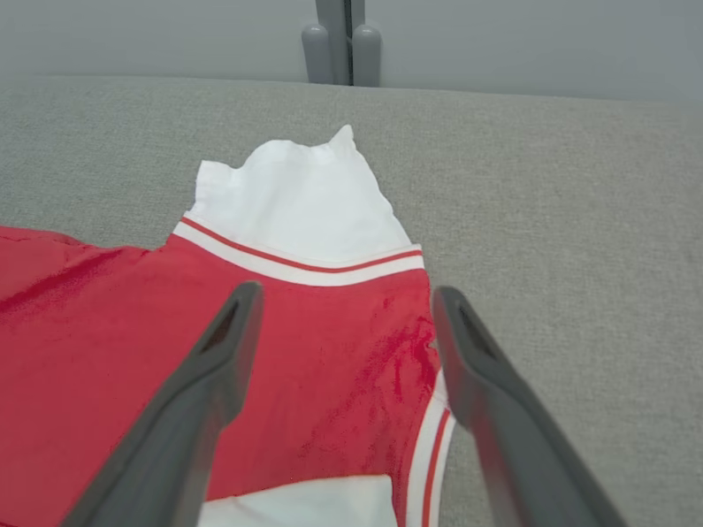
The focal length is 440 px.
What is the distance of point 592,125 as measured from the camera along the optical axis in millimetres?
331

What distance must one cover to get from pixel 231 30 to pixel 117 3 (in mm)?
164

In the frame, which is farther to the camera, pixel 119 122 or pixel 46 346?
pixel 119 122

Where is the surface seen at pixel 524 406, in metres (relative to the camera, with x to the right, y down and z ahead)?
(0.030, 0.025, 0.074)

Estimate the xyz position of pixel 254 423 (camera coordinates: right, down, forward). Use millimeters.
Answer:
(-52, 85, 226)

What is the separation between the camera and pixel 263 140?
1.084 feet

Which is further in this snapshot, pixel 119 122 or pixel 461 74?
pixel 461 74

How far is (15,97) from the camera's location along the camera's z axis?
38.7 cm

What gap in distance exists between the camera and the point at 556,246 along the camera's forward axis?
0.892 feet

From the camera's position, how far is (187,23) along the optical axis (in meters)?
0.607

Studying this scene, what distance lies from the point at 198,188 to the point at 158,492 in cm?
25.0

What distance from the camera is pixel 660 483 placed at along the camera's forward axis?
0.686 feet

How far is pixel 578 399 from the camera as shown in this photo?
22.8 cm

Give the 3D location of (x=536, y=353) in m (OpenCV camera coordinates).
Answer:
(0.104, 0.050, 0.240)

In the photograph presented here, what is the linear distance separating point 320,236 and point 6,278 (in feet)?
0.682

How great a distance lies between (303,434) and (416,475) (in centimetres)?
6.1

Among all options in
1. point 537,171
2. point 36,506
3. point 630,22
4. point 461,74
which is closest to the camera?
point 36,506

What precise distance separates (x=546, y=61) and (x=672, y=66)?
158 mm

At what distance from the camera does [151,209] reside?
11.77 inches

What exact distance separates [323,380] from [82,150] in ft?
0.880

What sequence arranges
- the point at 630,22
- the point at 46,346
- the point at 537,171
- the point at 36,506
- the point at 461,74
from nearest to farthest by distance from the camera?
the point at 36,506 < the point at 46,346 < the point at 537,171 < the point at 630,22 < the point at 461,74

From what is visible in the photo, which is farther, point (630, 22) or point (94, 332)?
point (630, 22)

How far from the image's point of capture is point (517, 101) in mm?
357
